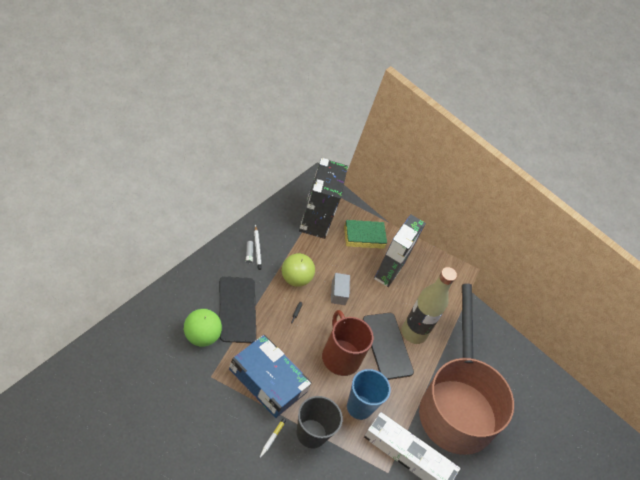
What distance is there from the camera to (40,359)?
2853mm

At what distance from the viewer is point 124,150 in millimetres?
3374

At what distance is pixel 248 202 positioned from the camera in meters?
3.36

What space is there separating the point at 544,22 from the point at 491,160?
2.35 metres

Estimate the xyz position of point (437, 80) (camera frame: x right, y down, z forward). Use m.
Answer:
(0.481, -0.653, 3.937)

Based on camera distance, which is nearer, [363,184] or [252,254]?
[252,254]

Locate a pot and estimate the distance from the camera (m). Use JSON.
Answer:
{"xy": [466, 397], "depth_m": 2.005}

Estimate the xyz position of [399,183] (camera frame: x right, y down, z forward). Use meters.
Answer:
(0.203, -0.144, 2.451)

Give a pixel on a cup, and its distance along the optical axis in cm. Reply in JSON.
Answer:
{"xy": [369, 392], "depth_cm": 193.6}

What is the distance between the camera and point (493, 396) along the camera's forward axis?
6.522 ft

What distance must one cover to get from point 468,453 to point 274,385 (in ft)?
1.36

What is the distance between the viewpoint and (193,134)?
11.436ft

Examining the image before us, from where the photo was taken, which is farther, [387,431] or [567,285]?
[567,285]

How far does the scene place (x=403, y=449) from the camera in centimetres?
186.7

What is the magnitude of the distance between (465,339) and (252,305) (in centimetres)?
44.7

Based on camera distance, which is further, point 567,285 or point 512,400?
point 567,285

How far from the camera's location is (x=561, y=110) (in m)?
4.00

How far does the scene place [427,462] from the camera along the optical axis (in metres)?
1.86

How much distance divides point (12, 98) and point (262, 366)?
1943 millimetres
